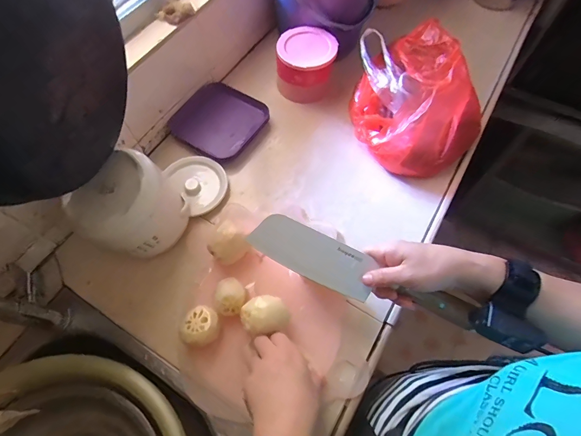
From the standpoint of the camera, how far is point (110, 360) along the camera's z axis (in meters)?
0.448

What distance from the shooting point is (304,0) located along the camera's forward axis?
562mm

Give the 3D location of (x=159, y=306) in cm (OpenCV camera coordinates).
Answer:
(-20.1, 13.6, 51.5)

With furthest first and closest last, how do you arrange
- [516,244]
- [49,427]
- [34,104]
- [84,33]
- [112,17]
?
1. [516,244]
2. [49,427]
3. [112,17]
4. [84,33]
5. [34,104]

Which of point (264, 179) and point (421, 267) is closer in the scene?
point (421, 267)

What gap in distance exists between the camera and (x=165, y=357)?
0.452m

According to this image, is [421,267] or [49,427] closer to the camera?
[421,267]

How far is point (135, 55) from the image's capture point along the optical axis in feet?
1.711

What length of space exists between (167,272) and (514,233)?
1.440 metres

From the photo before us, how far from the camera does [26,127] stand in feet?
0.918

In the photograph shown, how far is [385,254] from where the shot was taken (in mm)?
382

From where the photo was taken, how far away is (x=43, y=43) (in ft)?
0.929

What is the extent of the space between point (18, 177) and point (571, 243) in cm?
173.3

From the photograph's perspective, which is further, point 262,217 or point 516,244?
point 516,244

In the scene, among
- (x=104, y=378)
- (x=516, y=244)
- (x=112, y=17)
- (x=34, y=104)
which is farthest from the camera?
(x=516, y=244)

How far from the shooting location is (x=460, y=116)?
0.552 metres

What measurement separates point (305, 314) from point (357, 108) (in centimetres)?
35.3

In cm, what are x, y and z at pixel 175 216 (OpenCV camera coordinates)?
(-16.3, -0.2, 47.9)

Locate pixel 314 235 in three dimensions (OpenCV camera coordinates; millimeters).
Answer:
(29, 21, 400)

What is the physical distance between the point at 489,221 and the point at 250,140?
1.205m

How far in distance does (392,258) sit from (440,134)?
0.269 meters

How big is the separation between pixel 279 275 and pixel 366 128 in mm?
293

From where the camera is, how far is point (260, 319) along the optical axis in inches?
16.39
